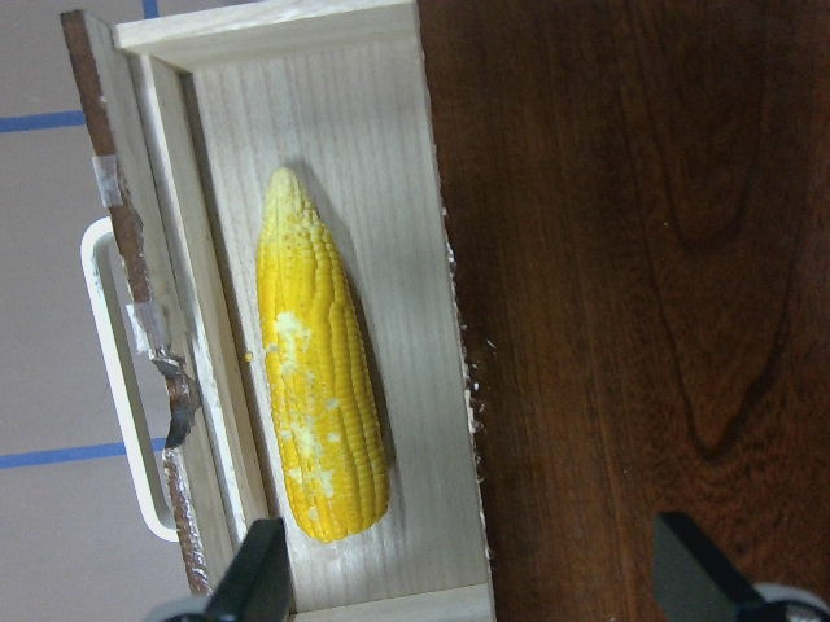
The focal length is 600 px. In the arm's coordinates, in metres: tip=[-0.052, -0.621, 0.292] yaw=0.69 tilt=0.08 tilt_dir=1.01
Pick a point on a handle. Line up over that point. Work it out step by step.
Handle: at (127, 398)
Spot straight below the gripper: (421, 390)
Offset right in the picture ≈ -0.148 m
Offset up in the picture ≈ 0.006 m
Picture right, in the arm's axes = (cos(yaw), sin(yaw)) = (cos(0.69), sin(0.69)) = (0.771, 0.637)
Picture up, in the arm's axes = (-sin(yaw), cos(yaw)) = (-0.637, 0.771)
Move = offset right × picture right + offset up × picture up = -0.148 × (0.771, 0.637) + 0.006 × (-0.637, 0.771) = (-0.118, -0.090) m
Goal = tip + move = (-0.052, -0.621) + (-0.118, -0.090) = (-0.170, -0.711) m
Length of the move = √((-0.118)² + (-0.090)²) = 0.148 m
Lined up to begin with (within 0.02 m)? 0.148 ≥ 0.02, so no
